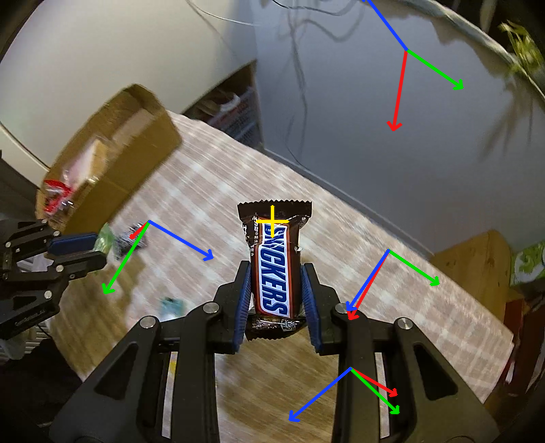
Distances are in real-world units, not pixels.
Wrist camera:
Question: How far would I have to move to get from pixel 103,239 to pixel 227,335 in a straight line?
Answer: Best guess: 154 millimeters.

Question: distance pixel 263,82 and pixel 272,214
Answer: That's roughly 678 millimeters.

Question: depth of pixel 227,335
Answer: 66 millimeters.

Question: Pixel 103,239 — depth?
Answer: Pixel 103,239 sits about 139 millimeters away.

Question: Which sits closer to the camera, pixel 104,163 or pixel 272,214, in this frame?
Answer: Pixel 272,214 is closer.

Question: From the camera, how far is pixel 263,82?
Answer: Looks like 619 millimeters.

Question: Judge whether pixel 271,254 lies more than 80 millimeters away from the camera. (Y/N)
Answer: Y

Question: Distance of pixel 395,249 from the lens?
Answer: The depth is 181 millimeters.

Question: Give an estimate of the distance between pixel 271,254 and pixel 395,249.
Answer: My estimate is 142 millimeters.

